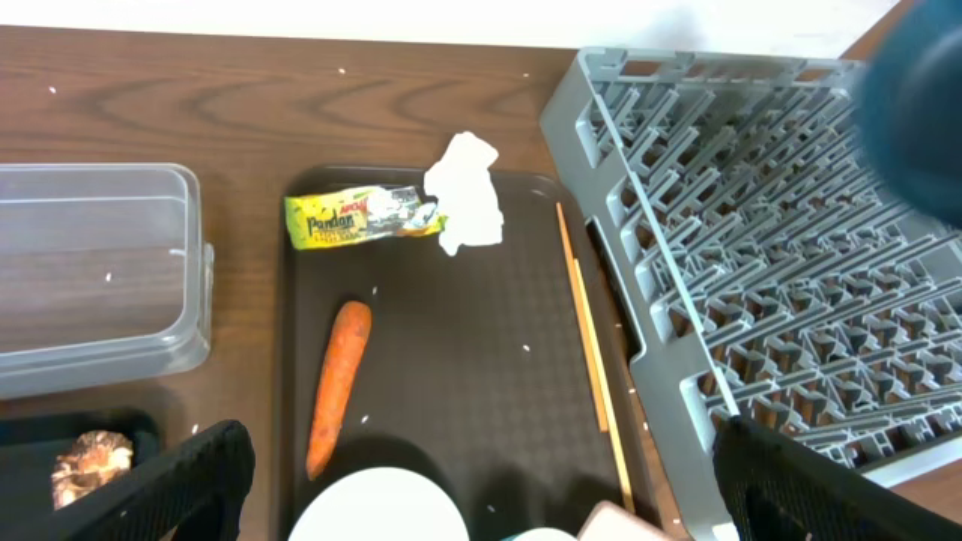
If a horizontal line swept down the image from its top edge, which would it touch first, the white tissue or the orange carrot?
The white tissue.
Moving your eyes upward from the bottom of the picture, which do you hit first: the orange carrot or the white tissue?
The orange carrot.
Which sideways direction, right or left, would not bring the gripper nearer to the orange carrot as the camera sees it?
Right.
